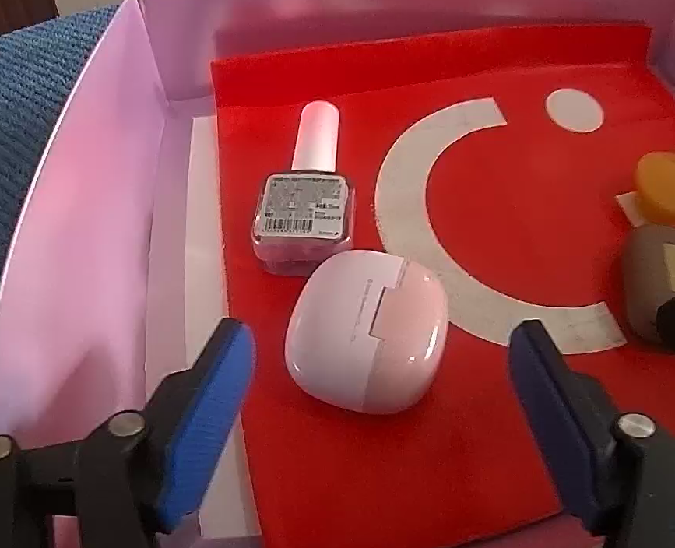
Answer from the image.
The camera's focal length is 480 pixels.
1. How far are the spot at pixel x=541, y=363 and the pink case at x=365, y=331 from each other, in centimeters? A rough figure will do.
5 centimeters
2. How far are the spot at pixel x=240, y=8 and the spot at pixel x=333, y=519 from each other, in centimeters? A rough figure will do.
21 centimeters
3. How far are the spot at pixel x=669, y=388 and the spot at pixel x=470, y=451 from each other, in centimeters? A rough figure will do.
8 centimeters
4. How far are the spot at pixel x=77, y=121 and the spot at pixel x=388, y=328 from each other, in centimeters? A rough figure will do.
12 centimeters
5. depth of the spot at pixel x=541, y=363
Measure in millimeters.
95 millimeters
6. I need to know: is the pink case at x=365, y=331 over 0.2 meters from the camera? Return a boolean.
false
